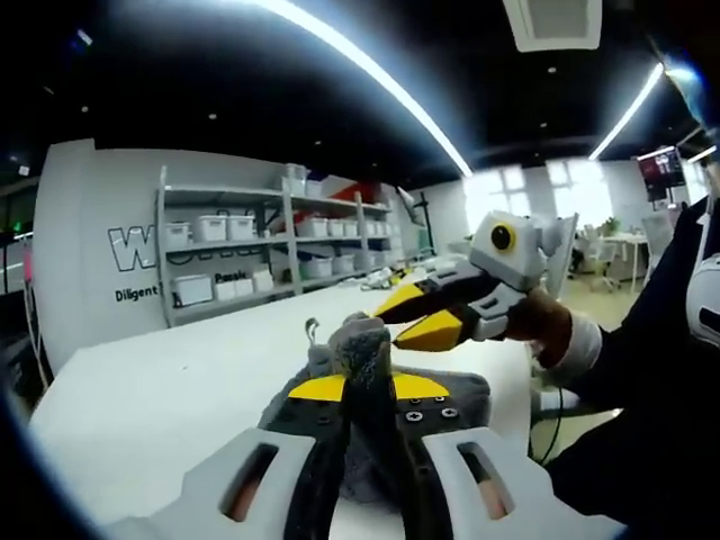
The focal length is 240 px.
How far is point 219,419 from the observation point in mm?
230

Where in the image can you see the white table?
(170, 394)

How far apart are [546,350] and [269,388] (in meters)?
0.39

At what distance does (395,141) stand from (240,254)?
3120 mm

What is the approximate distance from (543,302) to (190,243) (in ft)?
8.47

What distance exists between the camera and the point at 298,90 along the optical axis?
209.6 centimetres

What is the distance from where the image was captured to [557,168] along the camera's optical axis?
378.1 centimetres

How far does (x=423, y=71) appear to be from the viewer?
207.1 cm

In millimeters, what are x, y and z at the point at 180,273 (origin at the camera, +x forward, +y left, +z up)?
(2174, 2139, -56)

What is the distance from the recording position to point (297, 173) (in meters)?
2.93

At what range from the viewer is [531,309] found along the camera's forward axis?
0.20 meters

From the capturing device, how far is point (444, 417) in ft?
0.23

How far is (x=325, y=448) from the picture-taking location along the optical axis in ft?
0.20

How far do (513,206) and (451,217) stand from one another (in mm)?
1605

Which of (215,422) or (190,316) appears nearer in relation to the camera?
(215,422)

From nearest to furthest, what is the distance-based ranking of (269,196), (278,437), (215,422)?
1. (278,437)
2. (215,422)
3. (269,196)

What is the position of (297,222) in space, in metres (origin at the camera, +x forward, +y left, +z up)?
(3.683, 1.070, 0.755)

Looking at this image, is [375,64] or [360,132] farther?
[360,132]

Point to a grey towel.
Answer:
[362,336]
